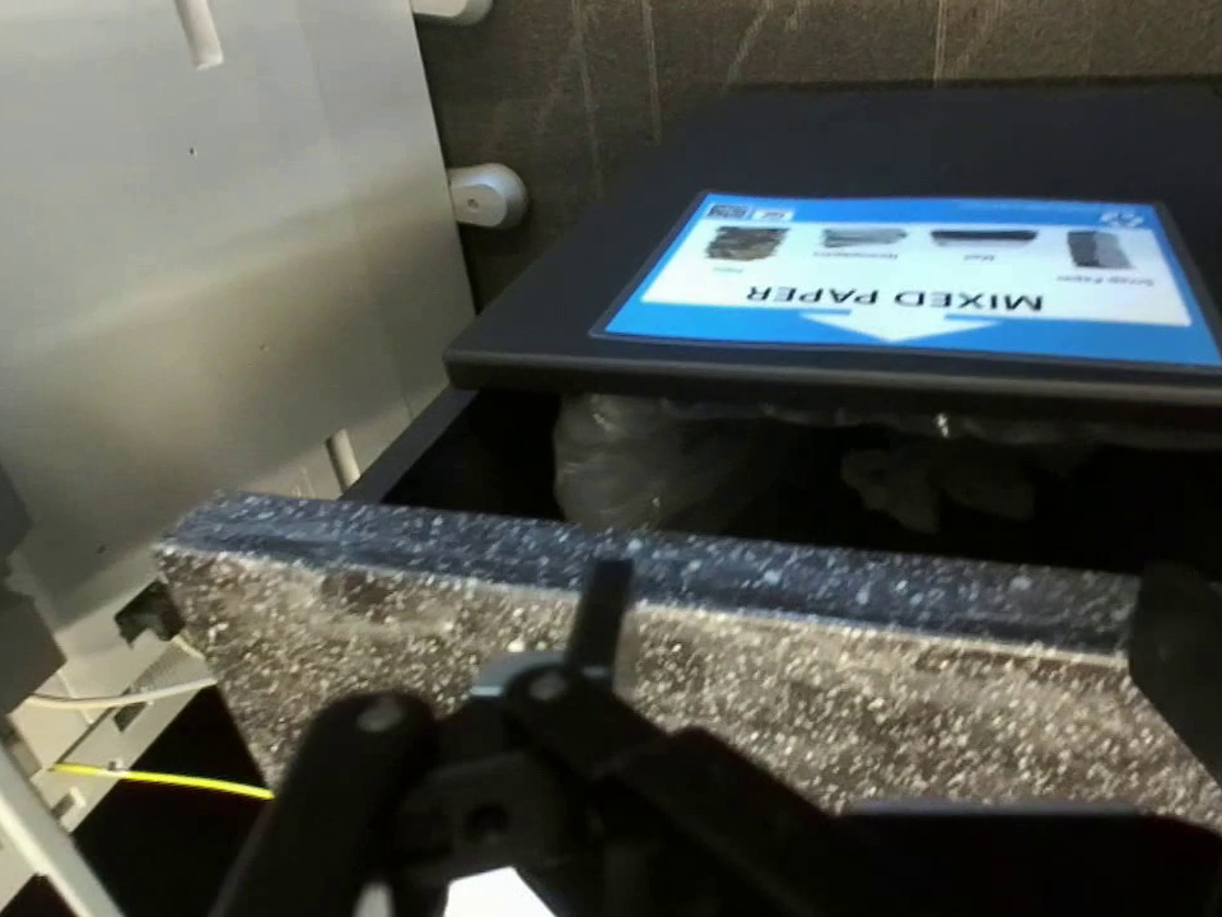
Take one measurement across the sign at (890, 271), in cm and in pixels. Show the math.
Real span: about 29.0 cm
Opposite edges: (654, 259), (1201, 288)
Span in the image = sqrt((1201 - 654)^2 + (288 - 259)^2) = 548 px
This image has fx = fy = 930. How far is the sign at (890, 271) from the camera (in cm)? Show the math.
Depth = focal length * real span / span in the image = 930 * 29.0 / 548 = 49.2 cm
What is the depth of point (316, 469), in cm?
91.0
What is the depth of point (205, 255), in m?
0.756
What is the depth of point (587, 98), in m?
1.043
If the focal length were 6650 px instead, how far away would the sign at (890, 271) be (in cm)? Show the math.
Depth = focal length * real span / span in the image = 6650 * 29.0 / 548 = 351.9 cm
